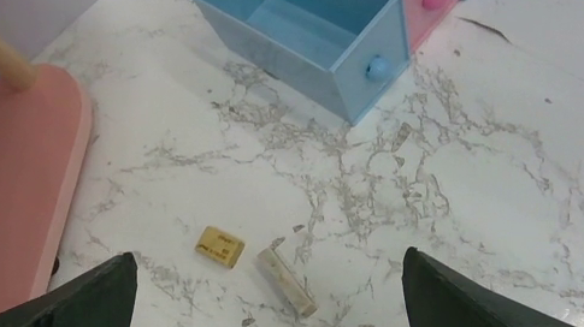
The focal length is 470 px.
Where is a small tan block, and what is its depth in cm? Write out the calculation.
Position in the image: (219, 245)
Endpoints: (200, 236), (239, 256)
Size in the image = √((239 - 200)² + (256 - 236)²) = 44 px
Physical size ≈ 3.5 cm
Distance from the camera = focal length × physical size / size in the image = 470 × 3.5 / 44 = 37.4 cm
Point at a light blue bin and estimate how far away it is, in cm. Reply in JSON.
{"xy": [326, 31], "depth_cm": 42.2}
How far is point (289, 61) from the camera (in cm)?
35.9
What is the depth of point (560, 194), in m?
0.31
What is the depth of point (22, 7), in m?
0.51
